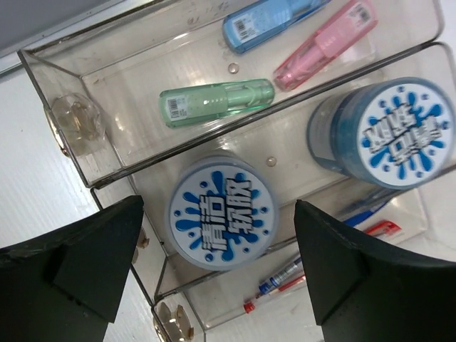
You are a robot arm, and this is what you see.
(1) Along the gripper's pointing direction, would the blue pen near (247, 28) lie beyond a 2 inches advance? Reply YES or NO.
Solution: YES
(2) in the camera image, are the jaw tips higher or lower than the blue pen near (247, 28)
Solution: lower
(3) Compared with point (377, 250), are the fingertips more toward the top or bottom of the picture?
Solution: top
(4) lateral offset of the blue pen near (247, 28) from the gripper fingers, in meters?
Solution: 0.019 right
